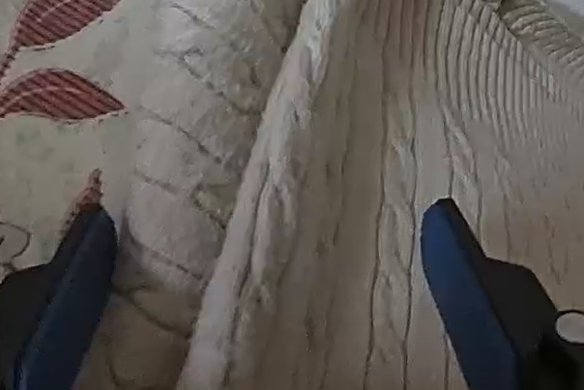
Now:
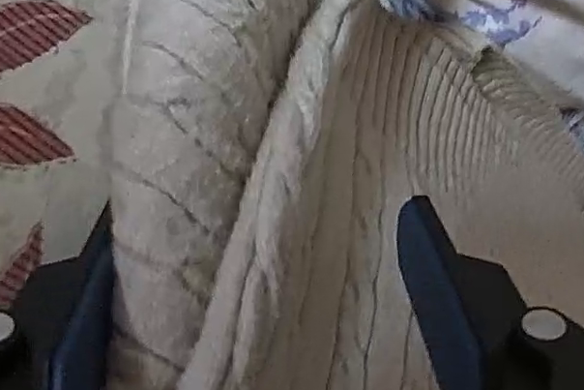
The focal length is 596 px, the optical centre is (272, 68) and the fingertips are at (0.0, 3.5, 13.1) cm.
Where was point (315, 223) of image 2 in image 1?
[343, 146]
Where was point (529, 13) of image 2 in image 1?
out of view
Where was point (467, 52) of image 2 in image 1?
out of view
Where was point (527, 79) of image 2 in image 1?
[552, 13]
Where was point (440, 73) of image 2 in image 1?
[464, 13]
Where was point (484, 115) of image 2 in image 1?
[515, 51]
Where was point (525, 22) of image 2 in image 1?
out of view
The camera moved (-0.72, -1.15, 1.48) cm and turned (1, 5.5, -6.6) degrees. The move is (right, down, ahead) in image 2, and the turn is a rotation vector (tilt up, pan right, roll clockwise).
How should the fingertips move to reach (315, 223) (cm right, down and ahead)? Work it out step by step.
Match in image 1: (343, 146)
Lens distortion: small
With the camera's turn undone = (343, 146) rotated by (-1, -5.5, 6.6) degrees = (276, 160)
Shift in y = 160 − 223 = -63 px
Pixels from centre = 160 − 68 = 92 px
Depth = (focal length × move down − pixels from centre × move ahead) / shift = (596 × (-1.15) − 92 × 1.48) / (-63) = (-685.4 − 136.16) / (-63) = -821.56 / (-63) = 13.0 cm
Right of the camera = (x − centre x) × depth / focal length = (315 − 272) × 13.0 / 596 = 0.9 cm
Down from the camera = (y − centre y) × depth / focal length = (223 − 68) × 13.0 / 596 = 3.4 cm
Offset = (right, down, depth) − fingertips = (0.9, 3.4, 13.0) − (0.0, 3.5, 13.1) = (0.9, -0.1, -0.1) cm
Between the fingers? yes
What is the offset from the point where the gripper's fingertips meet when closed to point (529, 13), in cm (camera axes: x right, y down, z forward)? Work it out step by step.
Match in image 1: out of view, so can't triangulate
Estimated depth ≈ 21.2 cm
Right of the camera ≈ 9.8 cm
Down from the camera ≈ -2.1 cm
Offset = (right, down, depth) − fingertips = (9.8, -2.1, 21.2) − (0.0, 3.5, 13.1) = (9.8, -5.6, 8.1) cm
Between the fingers? no
